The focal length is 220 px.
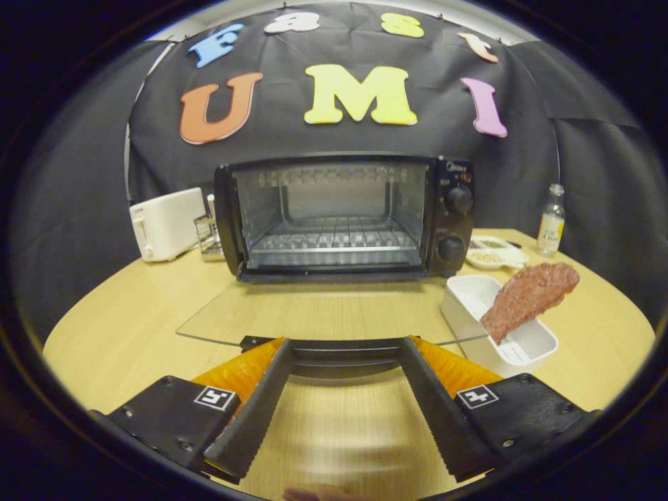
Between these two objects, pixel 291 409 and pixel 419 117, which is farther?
pixel 419 117

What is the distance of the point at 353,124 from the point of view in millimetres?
552

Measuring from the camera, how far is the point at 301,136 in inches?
22.14

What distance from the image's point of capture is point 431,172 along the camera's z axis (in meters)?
0.237

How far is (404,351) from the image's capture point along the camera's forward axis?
12.9 centimetres

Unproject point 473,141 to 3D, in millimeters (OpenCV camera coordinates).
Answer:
(444, -412, 535)

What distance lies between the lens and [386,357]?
0.137 m

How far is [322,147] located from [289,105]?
0.200 m

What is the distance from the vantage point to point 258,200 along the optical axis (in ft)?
1.080

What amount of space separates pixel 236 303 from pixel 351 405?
0.675 feet

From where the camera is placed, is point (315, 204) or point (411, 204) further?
point (315, 204)

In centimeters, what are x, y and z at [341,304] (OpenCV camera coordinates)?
(0.9, 7.7, 27.1)

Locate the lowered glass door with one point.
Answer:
[314,313]

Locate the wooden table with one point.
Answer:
(126, 313)

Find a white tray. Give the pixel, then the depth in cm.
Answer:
(474, 296), 22.0 cm

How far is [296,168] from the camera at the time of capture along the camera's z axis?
0.814ft

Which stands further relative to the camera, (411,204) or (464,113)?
(464,113)

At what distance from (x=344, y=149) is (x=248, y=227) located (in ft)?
1.418

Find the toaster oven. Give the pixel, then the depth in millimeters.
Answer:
[345,216], 474 millimeters

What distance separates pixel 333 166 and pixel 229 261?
195 mm

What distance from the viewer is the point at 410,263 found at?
11.20 inches
